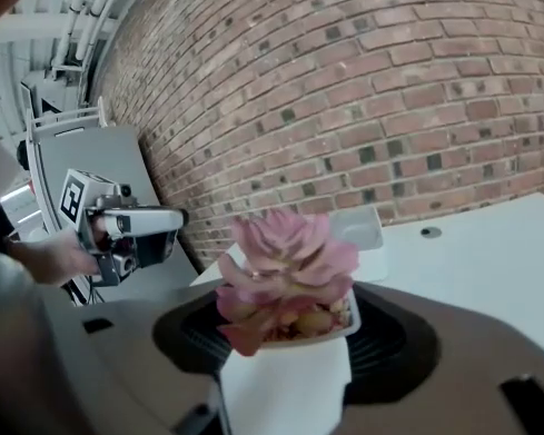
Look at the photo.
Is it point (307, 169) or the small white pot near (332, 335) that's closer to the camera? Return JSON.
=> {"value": "small white pot near (332, 335)"}
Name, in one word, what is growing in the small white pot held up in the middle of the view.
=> Succulent
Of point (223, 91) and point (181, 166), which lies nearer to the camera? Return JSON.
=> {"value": "point (223, 91)"}
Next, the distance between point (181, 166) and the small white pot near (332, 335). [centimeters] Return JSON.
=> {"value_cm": 86.1}
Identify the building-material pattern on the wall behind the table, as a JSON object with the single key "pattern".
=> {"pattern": "brick"}
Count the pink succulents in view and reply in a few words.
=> One succulent
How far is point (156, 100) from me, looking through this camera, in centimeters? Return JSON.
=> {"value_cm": 64.5}
